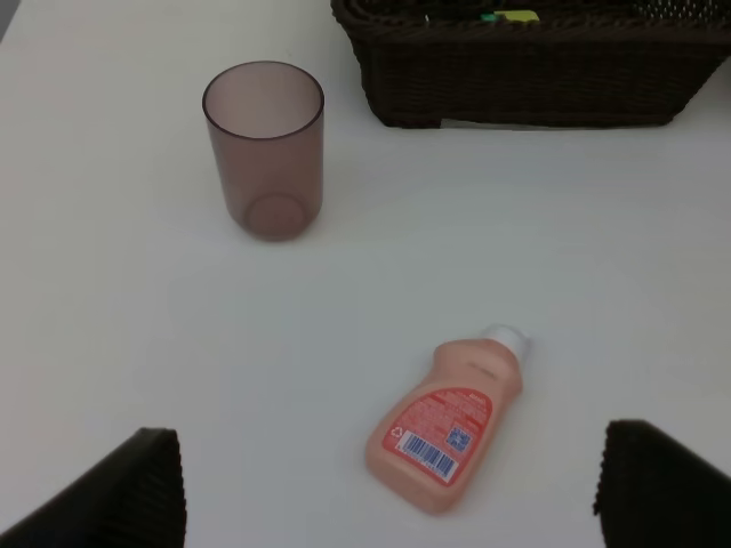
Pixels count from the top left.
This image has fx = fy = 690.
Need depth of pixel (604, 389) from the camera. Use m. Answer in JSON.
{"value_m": 0.413}

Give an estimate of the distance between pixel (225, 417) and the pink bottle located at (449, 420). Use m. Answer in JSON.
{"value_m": 0.126}

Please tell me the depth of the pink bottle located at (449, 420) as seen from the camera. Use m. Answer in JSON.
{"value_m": 0.363}

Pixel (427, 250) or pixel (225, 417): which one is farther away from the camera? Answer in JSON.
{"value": "pixel (427, 250)"}

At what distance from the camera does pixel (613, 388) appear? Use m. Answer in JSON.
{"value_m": 0.414}

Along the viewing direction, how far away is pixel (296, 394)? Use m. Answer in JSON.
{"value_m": 0.402}

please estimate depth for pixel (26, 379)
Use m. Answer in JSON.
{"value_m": 0.398}

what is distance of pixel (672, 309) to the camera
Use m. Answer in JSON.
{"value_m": 0.449}

